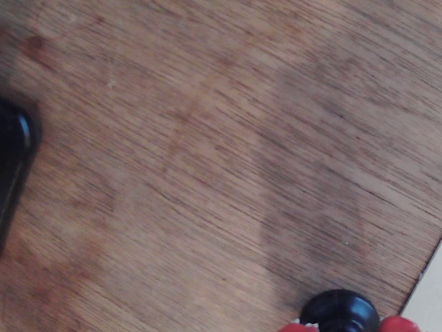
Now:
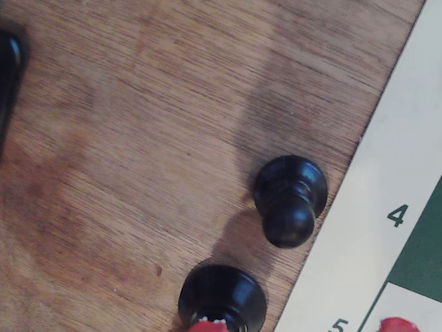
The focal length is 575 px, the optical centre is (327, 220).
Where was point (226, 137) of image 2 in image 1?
[270, 264]
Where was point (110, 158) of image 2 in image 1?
[131, 273]
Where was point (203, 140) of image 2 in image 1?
[241, 266]
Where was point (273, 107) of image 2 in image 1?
[325, 235]
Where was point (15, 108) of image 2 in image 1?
[22, 198]
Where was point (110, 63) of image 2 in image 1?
[137, 162]
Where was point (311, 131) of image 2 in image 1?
[367, 265]
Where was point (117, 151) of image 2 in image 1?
[139, 266]
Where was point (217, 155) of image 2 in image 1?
[257, 284]
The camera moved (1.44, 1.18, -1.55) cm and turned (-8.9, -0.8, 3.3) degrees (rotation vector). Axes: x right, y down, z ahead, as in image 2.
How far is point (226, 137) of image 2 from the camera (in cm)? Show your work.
In image 1: (270, 264)
Lens distortion: small
With the camera's turn undone = (270, 264) rotated by (8.9, 0.8, -3.3) degrees = (278, 178)
Parallax in x = 278 - 226 = 52 px
Pixels from centre = 278 - 327 = -49 px
Depth = (focal length * move right - pixels from centre * move ahead) / parallax = (575 * 1.44 - (-49) * (-1.55)) / 52 = (828 - 75.95) / 52 = 752.05 / 52 = 14.5 cm
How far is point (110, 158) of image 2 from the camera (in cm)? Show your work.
In image 1: (131, 273)
Lens distortion: too large to triangulate
Estimated depth: about 14.2 cm
